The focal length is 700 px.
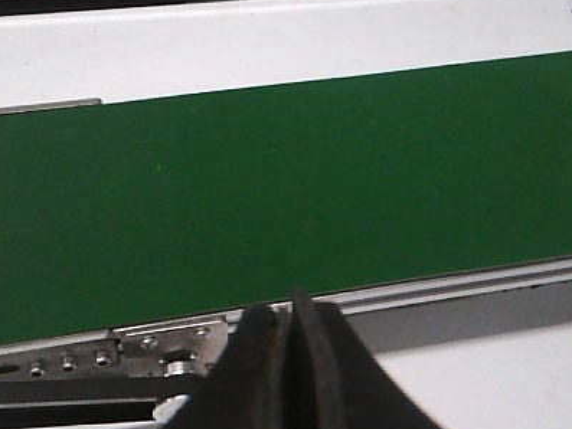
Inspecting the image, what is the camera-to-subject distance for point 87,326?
12.79 inches

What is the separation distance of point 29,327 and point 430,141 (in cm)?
23.2

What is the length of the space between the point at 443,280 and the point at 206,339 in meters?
0.12

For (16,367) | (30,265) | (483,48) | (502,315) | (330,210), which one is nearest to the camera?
(16,367)

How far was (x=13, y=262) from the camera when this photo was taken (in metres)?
0.34

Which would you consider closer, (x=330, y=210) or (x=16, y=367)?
(x=16, y=367)

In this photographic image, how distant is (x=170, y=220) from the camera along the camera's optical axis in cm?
36.3

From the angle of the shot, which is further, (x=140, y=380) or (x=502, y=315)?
(x=502, y=315)

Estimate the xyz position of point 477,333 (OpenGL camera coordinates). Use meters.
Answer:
(0.109, -0.068, -0.407)

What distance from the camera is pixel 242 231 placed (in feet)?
1.18

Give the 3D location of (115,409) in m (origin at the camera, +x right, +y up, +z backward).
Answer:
(-0.080, -0.091, -0.336)

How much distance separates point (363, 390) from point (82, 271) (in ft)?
0.91

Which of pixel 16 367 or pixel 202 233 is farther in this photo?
pixel 202 233

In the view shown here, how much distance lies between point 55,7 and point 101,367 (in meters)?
0.36

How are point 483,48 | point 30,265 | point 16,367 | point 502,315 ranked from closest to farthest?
point 16,367 < point 30,265 < point 502,315 < point 483,48

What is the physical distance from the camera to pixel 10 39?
0.55 meters

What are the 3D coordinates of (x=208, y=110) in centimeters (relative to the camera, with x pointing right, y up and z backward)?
(-4.6, 6.1, -41.2)

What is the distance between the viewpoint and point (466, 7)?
23.27 inches

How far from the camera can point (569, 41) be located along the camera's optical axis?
56.8 cm

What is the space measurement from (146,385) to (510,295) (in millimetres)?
219

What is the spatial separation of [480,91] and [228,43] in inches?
8.49

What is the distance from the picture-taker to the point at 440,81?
17.04 inches

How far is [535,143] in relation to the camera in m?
0.40
